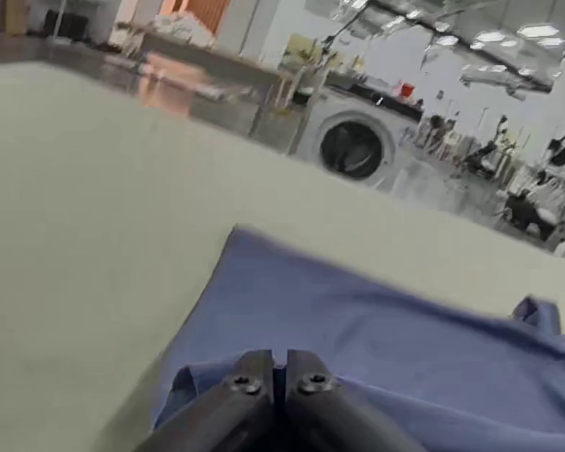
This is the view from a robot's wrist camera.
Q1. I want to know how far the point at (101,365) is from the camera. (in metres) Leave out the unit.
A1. 0.286

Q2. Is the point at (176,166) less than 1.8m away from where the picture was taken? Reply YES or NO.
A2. YES

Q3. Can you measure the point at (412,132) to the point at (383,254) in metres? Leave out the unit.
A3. 1.635

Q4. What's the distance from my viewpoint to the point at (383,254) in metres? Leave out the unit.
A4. 0.712

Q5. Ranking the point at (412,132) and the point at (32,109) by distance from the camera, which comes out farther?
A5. point at (412,132)

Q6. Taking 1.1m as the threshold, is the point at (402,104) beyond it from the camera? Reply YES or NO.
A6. YES

